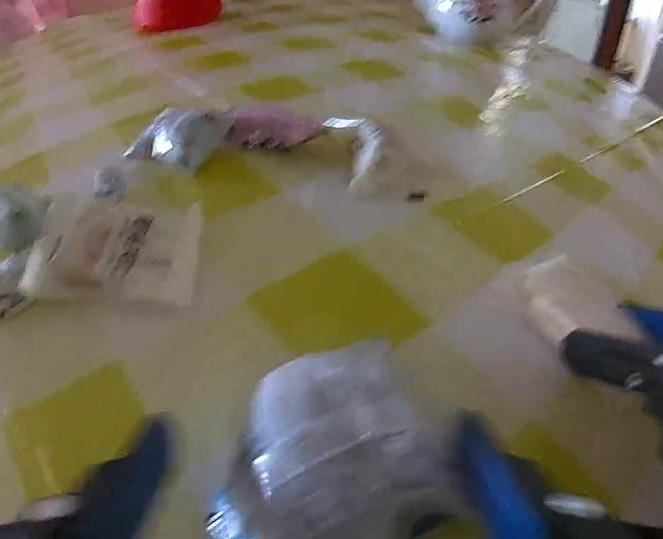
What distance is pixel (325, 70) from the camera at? 15.7 inches
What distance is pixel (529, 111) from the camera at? 14.8 inches
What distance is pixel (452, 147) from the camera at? 11.7 inches
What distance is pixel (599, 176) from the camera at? 11.8 inches
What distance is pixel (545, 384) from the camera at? 6.2 inches
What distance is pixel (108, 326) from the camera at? 6.4 inches
